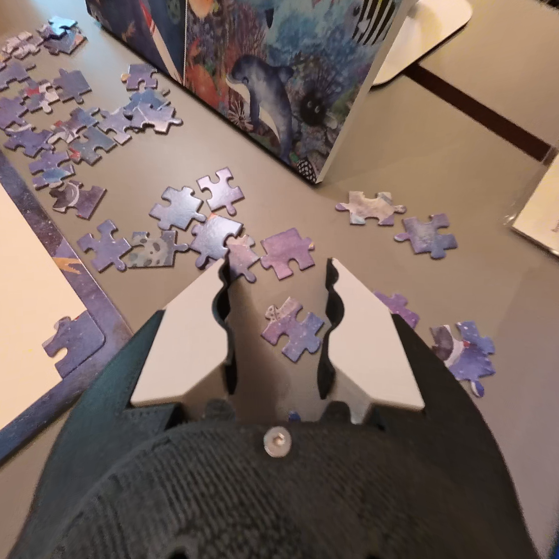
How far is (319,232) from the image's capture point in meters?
0.168

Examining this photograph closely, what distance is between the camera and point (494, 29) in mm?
228

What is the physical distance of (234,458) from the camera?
4.7 centimetres

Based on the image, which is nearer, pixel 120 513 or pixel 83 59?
pixel 120 513

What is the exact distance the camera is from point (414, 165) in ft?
0.603

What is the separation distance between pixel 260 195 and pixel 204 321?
0.401 ft

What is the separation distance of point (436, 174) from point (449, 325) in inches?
4.56

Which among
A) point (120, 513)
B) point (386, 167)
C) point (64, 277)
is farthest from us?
point (386, 167)

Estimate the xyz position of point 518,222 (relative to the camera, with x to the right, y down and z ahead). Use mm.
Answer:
(166, -40, 163)

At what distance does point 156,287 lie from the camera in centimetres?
15.8

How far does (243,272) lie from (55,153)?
19.0 cm

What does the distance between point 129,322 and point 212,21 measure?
0.706 ft

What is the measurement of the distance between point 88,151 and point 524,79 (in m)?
0.380

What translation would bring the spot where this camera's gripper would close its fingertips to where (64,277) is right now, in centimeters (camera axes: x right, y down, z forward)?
(-14.7, 1.3, 0.8)

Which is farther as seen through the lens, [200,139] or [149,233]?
[200,139]

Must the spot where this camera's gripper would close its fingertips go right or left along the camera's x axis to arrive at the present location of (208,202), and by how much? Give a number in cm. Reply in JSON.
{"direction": "left", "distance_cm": 5.3}

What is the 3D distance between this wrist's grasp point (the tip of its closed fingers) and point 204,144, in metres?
0.122

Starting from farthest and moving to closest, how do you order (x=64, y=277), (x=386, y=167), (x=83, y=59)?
1. (x=83, y=59)
2. (x=386, y=167)
3. (x=64, y=277)

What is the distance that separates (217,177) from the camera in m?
0.184

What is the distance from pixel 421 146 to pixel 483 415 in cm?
19.2

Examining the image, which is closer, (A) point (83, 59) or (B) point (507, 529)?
(B) point (507, 529)

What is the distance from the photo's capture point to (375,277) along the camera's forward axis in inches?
6.20

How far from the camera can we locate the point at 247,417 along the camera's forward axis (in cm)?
13.4

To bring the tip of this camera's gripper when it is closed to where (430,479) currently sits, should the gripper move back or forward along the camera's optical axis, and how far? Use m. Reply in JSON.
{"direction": "back", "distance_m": 0.108}

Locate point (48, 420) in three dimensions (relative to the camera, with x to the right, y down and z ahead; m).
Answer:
(-0.133, 0.081, 0.135)

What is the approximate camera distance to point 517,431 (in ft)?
0.424

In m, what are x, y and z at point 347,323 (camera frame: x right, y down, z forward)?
(0.025, 0.016, 0.086)
